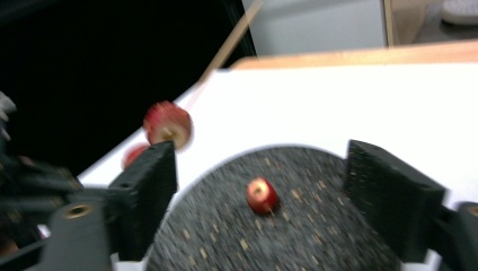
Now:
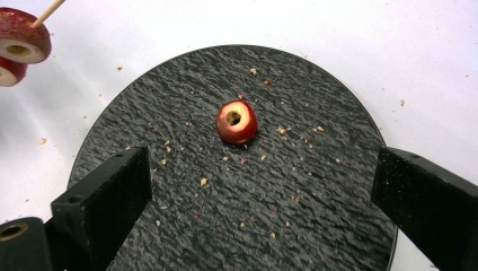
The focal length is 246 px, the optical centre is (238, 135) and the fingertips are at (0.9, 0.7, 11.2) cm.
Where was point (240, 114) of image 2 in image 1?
[261, 188]
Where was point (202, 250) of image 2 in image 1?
out of view
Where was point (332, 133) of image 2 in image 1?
[333, 187]
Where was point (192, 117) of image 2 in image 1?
[231, 204]
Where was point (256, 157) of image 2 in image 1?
[282, 219]
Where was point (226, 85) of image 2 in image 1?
[252, 177]
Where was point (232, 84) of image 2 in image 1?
[256, 175]
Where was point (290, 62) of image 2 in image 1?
[291, 150]
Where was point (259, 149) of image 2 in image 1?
[283, 213]
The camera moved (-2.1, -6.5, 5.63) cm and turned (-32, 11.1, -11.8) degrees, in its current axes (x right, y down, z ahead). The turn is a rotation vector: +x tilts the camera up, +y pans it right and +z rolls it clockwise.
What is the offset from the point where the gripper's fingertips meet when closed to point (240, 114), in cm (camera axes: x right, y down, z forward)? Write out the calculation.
In image 1: (261, 188)
Lens distortion: small
Corrected for the turn = (261, 188) rotated by (32, -11.1, 11.8) degrees = (215, 45)
Disparity in y = 45 - 114 = -69 px
Pixels from centre = 45 - 135 = -90 px
Depth = (focal length × move down - pixels from centre × move ahead) / disparity = (246 × (-6.5) - (-90) × 5.63) / (-69) = (-1599 - (-506.7)) / (-69) = -1092.3 / (-69) = 15.8 cm
Right of the camera = (x - centre x) × depth / focal length = (240 - 238) × 15.8 / 246 = 0.1 cm
Down from the camera = (y - centre y) × depth / focal length = (114 - 135) × 15.8 / 246 = -1.3 cm
Offset = (right, down, depth) - fingertips = (0.1, -1.3, 15.8) - (0.9, 0.7, 11.2) = (-0.8, -2.0, 4.6) cm
Between the fingers? no
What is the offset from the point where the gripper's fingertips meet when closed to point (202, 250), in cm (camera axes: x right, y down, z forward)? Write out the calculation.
In image 1: out of view, so can't triangulate
Depth ≈ 15.1 cm
Right of the camera = (x - centre x) × depth / focal length = (202 - 238) × 15.1 / 246 = -2.2 cm
Down from the camera = (y - centre y) × depth / focal length = (250 - 135) × 15.1 / 246 = 7.1 cm
Offset = (right, down, depth) - fingertips = (-2.2, 7.1, 15.1) - (0.9, 0.7, 11.2) = (-3.1, 6.4, 3.9) cm
Between the fingers? no
